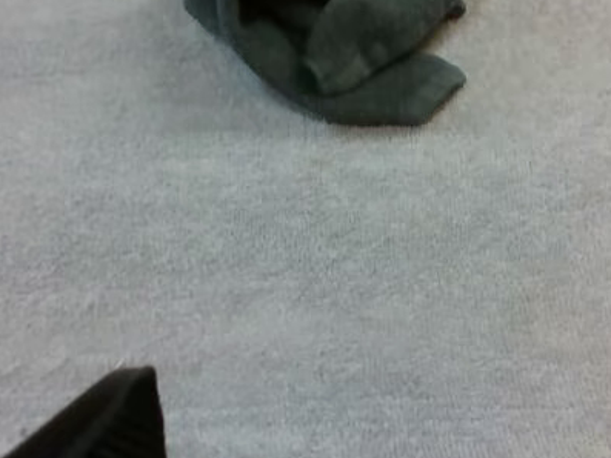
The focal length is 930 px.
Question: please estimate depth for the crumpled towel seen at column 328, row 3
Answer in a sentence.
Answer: In this image, the depth of the crumpled towel seen at column 328, row 3 is roughly 19.3 in.

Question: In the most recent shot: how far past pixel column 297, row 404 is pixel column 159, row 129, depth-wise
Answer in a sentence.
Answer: Pixel column 159, row 129 sits deeper in the scene than pixel column 297, row 404, by 5.1 in.

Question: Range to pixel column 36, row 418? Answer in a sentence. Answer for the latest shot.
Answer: Measured from the camera, pixel column 36, row 418 is 15.4 in away.

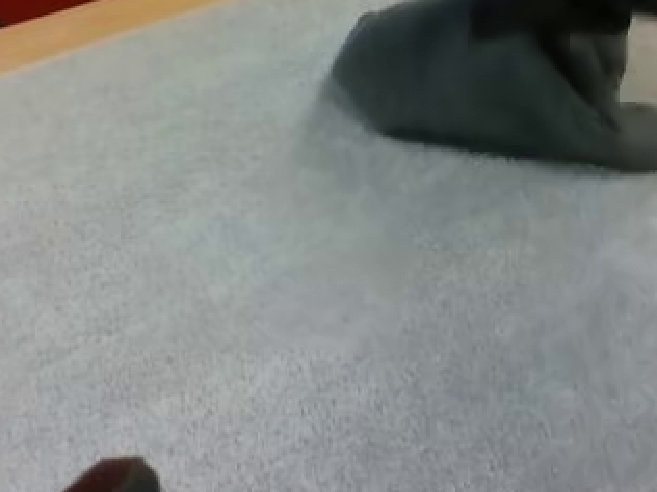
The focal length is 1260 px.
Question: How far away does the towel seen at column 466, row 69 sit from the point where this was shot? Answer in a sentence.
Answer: The depth of the towel seen at column 466, row 69 is 23.3 in.

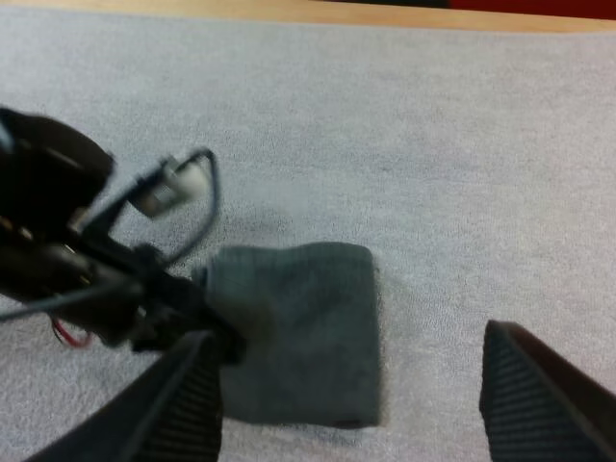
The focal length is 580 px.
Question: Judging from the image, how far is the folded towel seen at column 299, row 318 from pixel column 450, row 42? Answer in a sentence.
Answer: From the folded towel seen at column 299, row 318 to pixel column 450, row 42 it is 13.5 in.

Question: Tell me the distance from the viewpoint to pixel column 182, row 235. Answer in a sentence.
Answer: The camera sees pixel column 182, row 235 at a depth of 21.3 in.

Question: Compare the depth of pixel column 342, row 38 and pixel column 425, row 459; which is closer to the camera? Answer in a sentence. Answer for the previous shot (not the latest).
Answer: In the depth comparison of pixel column 342, row 38 and pixel column 425, row 459, the closer one is pixel column 425, row 459.

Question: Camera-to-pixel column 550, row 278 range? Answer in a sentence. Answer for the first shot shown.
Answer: The distance from the camera to pixel column 550, row 278 is 15.9 in.

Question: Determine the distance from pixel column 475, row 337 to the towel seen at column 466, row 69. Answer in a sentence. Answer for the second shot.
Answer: distance from pixel column 475, row 337 to the towel seen at column 466, row 69 is roughly 5.3 in

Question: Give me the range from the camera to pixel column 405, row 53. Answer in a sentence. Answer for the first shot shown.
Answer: The z-distance from the camera to pixel column 405, row 53 is 20.2 in.

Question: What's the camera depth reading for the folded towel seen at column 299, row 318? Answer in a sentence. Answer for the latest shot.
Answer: Measured from the camera, the folded towel seen at column 299, row 318 is 19.0 in away.

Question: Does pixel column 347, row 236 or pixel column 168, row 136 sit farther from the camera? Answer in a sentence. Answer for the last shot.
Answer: Between pixel column 168, row 136 and pixel column 347, row 236, the one that lies farther from the camera is pixel column 168, row 136.

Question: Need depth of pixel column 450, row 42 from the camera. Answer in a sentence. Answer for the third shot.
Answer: From where the picture was taken, pixel column 450, row 42 is about 24.4 in away.

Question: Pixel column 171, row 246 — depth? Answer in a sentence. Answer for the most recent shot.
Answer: Seen from the camera, pixel column 171, row 246 lies at a depth of 21.1 in.

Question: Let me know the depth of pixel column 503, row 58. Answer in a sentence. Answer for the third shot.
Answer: Pixel column 503, row 58 appears at a camera distance of 23.6 in.

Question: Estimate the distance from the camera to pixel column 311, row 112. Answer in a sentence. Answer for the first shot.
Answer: Looking through the camera, pixel column 311, row 112 is about 19.7 in away.

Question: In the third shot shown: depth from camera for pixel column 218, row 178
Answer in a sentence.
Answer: By my estimate, pixel column 218, row 178 is 21.7 in from the camera.

